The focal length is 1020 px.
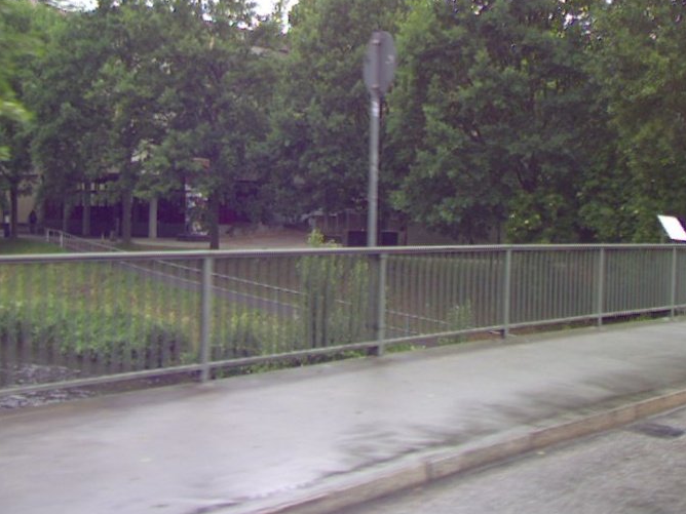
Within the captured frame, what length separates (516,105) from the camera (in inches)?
1355

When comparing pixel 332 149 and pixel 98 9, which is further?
pixel 98 9

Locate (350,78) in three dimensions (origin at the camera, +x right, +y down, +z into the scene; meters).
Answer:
(0.20, -6.59, 39.27)

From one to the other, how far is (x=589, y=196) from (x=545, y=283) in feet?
77.5

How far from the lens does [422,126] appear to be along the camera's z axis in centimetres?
3644

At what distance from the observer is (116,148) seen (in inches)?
1867

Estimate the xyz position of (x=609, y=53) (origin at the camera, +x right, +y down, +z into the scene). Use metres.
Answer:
(7.75, -5.82, 31.60)

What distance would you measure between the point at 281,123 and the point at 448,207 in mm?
8157

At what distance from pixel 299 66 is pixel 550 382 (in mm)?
34710

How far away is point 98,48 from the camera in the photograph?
4882 centimetres

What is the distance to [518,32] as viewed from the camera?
33836 mm

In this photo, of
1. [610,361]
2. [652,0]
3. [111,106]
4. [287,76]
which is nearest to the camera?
[610,361]

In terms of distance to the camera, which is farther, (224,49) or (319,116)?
(224,49)

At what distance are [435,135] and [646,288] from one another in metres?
20.9

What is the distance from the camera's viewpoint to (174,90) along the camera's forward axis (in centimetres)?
4421

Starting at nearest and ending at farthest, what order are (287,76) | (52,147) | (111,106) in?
(287,76) < (111,106) < (52,147)

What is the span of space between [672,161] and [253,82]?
21.7 meters

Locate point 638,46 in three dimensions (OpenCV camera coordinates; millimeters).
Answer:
(8139, -5721, 30067)

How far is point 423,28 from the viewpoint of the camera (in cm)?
3559

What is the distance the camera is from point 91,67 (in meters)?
48.2

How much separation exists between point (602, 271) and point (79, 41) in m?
39.3

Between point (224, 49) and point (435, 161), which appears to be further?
point (224, 49)

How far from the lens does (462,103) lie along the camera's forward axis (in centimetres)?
3511
